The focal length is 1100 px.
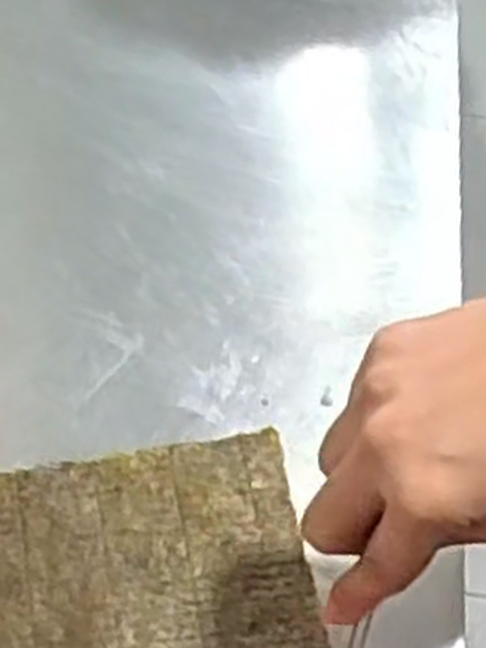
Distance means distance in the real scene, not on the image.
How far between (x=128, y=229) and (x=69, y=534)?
16.7 centimetres

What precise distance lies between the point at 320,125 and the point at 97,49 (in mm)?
135

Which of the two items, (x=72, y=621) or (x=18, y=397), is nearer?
(x=72, y=621)

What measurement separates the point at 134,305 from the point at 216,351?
0.05 meters

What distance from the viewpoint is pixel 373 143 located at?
23.18 inches

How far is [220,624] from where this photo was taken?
0.43 m

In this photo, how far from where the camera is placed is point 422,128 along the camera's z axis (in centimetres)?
59.6

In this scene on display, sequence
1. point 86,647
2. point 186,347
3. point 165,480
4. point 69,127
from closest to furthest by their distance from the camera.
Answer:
point 86,647 → point 165,480 → point 186,347 → point 69,127

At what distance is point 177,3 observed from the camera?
0.66m

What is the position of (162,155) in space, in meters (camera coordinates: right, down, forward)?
(-0.042, -0.089, 0.579)

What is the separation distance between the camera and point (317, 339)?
1.695 ft

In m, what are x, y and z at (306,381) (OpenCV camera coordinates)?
(0.029, 0.026, 0.501)

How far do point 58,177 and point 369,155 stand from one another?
6.40 inches

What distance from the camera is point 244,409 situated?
493 millimetres

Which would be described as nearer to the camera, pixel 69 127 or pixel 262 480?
pixel 262 480

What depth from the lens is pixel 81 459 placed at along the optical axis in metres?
0.47

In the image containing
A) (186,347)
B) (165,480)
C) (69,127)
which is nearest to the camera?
(165,480)

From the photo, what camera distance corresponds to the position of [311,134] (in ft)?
1.93

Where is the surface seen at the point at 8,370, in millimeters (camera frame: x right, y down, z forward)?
(-107, 21, 493)

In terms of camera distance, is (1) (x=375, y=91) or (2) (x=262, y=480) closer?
(2) (x=262, y=480)

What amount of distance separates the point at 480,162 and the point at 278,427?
1.36m

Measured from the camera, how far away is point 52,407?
48.4cm

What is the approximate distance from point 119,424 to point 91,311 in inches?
2.57
